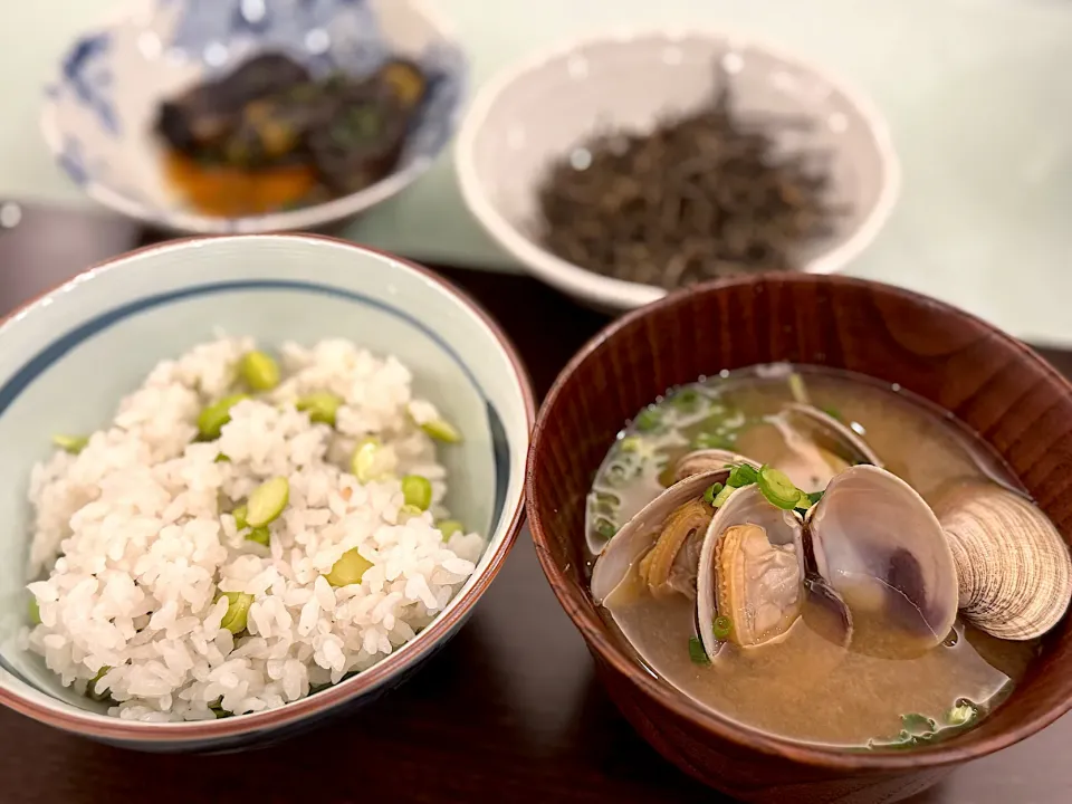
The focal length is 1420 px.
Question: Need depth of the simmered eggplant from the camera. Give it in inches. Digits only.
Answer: 17.6

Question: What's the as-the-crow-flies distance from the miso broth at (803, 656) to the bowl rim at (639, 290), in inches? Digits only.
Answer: 4.5

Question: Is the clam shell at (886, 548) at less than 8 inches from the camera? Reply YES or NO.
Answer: NO.

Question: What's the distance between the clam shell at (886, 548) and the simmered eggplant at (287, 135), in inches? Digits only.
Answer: 9.6

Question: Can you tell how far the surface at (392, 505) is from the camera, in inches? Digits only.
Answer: 12.4

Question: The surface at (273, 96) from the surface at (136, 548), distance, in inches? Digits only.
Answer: 7.9

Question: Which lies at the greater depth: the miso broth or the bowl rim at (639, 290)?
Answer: bowl rim

